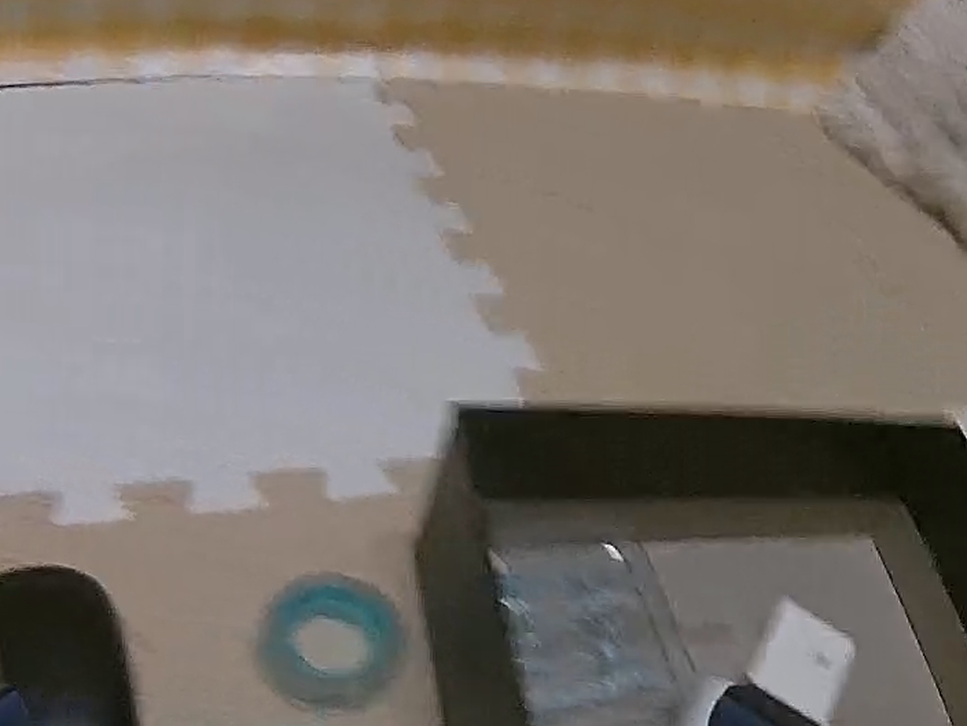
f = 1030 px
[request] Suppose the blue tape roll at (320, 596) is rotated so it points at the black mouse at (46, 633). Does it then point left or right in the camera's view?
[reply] left
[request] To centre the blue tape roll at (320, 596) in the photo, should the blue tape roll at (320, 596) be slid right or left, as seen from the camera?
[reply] right
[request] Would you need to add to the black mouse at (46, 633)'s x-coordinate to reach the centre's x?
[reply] yes
